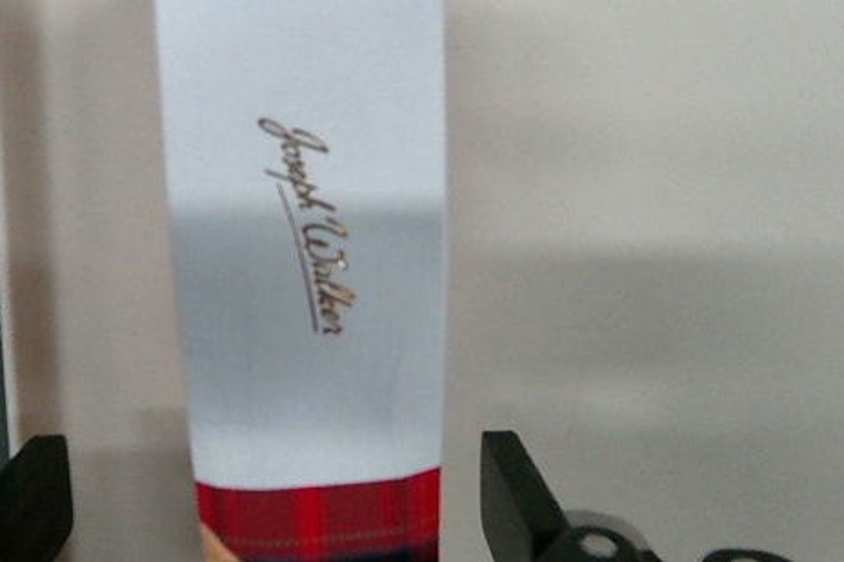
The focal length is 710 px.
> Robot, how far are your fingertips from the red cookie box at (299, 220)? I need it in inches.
3.3 in
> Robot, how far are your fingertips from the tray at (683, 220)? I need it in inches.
4.7 in
